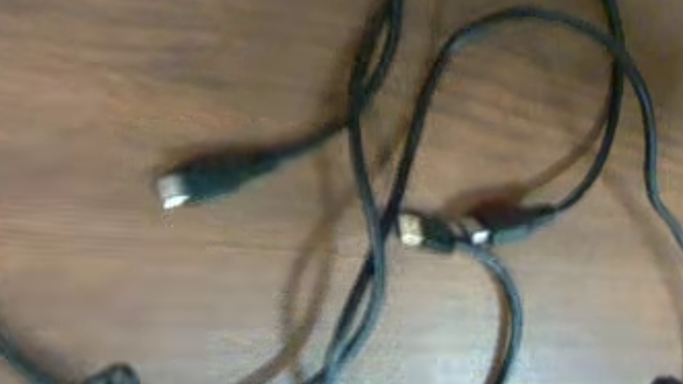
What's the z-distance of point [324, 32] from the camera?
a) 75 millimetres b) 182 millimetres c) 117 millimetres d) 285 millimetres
d) 285 millimetres
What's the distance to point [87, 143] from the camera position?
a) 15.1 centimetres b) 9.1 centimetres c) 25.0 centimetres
c) 25.0 centimetres
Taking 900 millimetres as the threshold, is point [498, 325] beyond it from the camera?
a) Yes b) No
b) No
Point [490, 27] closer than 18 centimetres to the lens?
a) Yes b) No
b) No
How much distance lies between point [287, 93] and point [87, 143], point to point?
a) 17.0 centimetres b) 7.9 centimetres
b) 7.9 centimetres
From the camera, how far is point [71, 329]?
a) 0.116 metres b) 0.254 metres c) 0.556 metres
b) 0.254 metres
